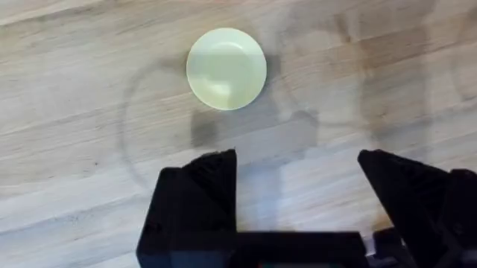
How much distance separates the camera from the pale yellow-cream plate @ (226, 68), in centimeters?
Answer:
39 centimeters
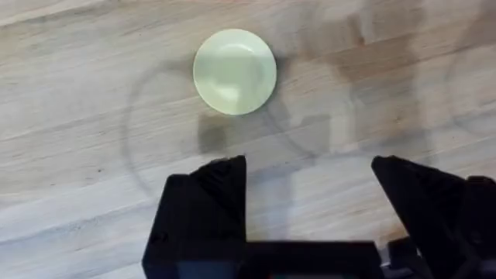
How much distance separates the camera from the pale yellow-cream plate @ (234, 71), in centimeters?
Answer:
39 centimeters
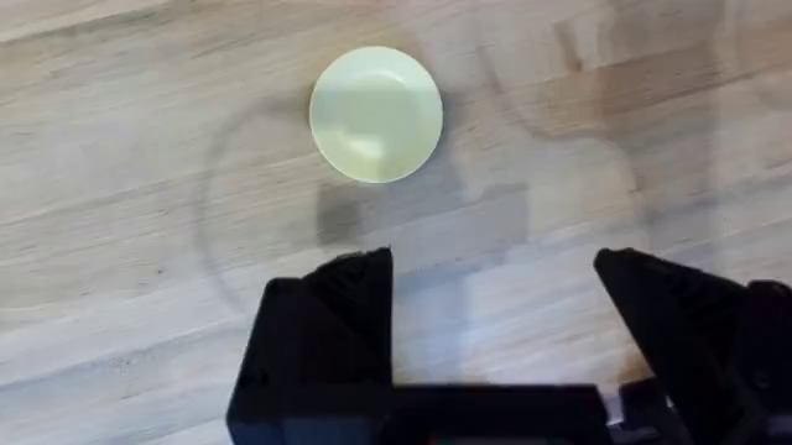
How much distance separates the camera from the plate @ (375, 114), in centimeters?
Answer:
39 centimeters
